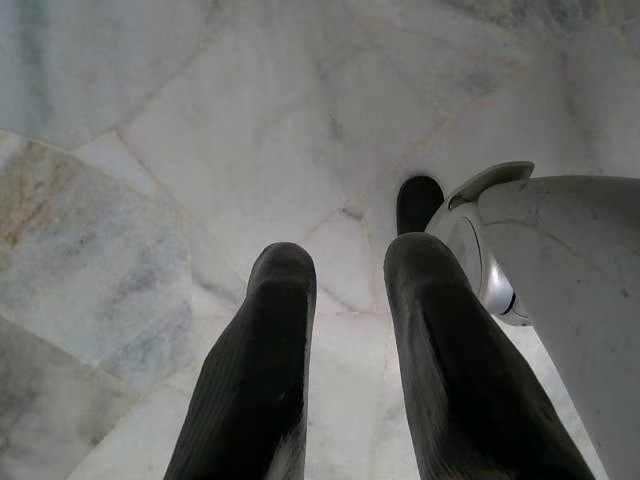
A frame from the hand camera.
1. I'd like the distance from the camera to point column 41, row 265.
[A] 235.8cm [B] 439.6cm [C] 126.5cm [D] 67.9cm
[D]
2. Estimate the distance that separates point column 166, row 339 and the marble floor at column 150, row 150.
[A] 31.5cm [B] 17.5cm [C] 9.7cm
[A]
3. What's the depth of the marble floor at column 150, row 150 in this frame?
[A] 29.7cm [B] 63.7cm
[B]
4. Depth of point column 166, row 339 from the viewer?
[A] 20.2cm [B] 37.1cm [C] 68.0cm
[C]
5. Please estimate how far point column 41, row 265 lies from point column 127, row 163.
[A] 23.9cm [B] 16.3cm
[A]
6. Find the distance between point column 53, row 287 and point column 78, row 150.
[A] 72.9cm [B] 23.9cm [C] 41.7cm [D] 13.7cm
[B]
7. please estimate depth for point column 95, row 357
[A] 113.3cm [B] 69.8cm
[B]
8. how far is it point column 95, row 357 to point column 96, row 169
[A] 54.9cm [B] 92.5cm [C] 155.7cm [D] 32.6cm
[D]
